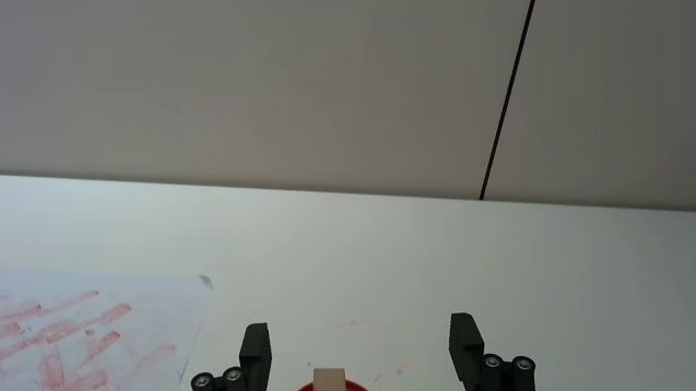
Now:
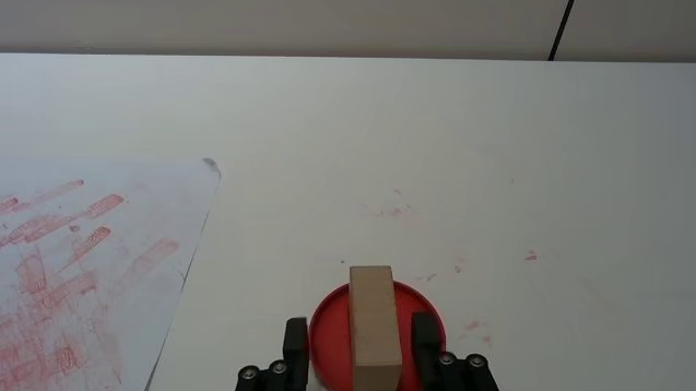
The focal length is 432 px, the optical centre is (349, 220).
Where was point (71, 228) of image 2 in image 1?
[87, 332]
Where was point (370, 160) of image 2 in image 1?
[335, 279]
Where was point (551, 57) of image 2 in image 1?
[481, 197]
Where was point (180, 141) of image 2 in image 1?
[181, 259]
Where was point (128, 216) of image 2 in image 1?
[135, 323]
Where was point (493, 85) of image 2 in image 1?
[434, 219]
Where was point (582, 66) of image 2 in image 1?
[503, 205]
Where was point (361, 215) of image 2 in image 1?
[325, 325]
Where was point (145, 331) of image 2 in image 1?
out of view
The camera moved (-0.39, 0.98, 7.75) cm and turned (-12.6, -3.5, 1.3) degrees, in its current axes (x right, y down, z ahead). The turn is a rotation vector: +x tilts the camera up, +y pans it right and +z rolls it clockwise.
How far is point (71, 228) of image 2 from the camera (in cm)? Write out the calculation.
In image 1: (87, 332)
Lens distortion: small
Without the rotation = (87, 332) rotated by (12.6, 3.5, -1.3) degrees = (131, 238)
Parallax in x = 131 - 71 = 60 px
Pixels from centre = 131 - 349 = -218 px
Depth = (focal length · move right - pixels from centre · move ahead) / parallax = (432 · (-0.39) - (-218) · 7.75) / 60 = (-168.48 - (-1689.5)) / 60 = 1521.02 / 60 = 25.4 cm
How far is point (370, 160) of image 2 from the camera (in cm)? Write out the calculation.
In image 1: (335, 279)
Lens distortion: small
Without the rotation = (335, 279) rotated by (12.6, 3.5, -1.3) degrees = (362, 184)
Parallax in y = 184 - 160 = 24 px
Pixels from centre = 184 - 220 = -36 px
Depth = (focal length · move down - pixels from centre · move ahead) / parallax = (432 · 0.98 - (-36) · 7.75) / 24 = (423.36 - (-279)) / 24 = 702.36 / 24 = 29.3 cm
